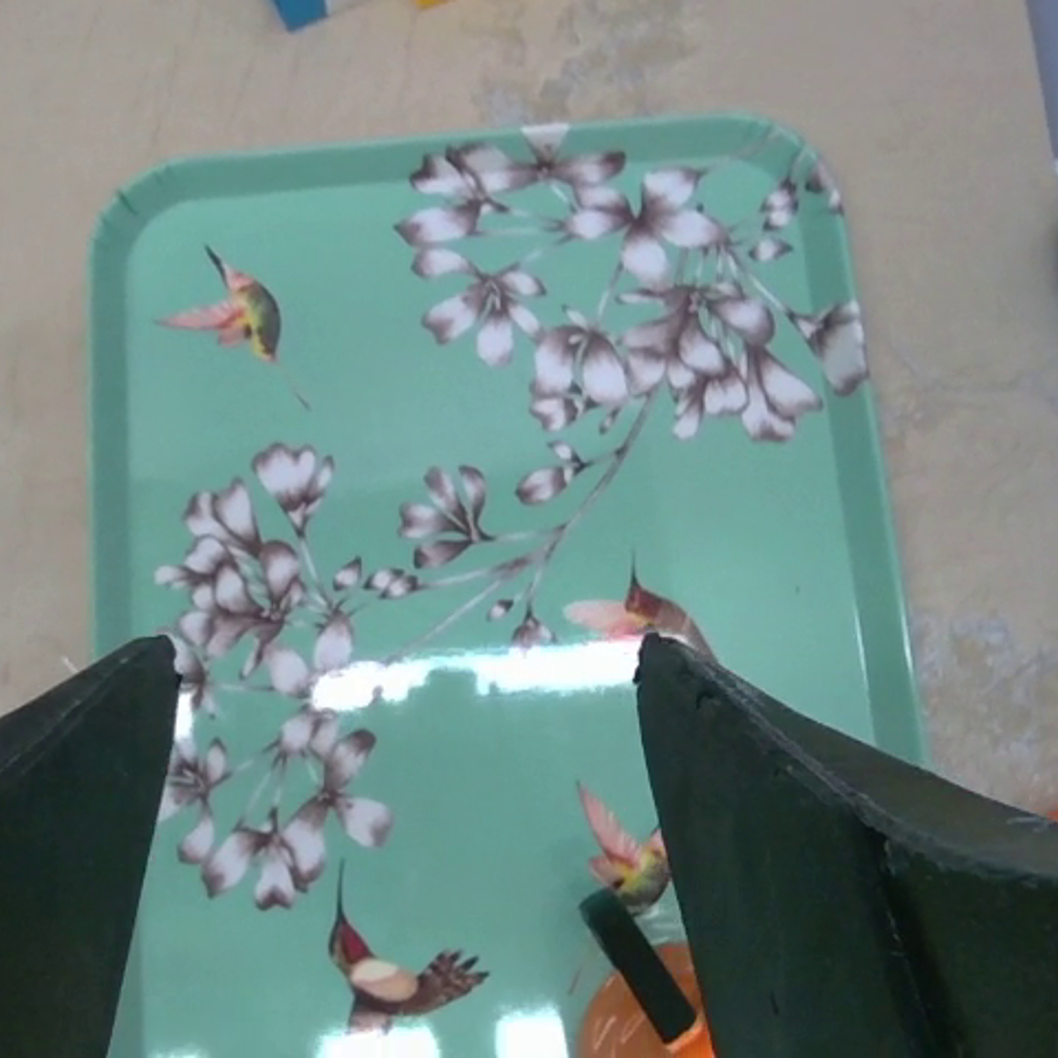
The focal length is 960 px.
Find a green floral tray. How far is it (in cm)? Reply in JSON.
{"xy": [481, 417], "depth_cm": 38.7}
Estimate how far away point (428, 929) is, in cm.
35.6
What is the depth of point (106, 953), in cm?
11.5
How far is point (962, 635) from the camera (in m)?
0.371
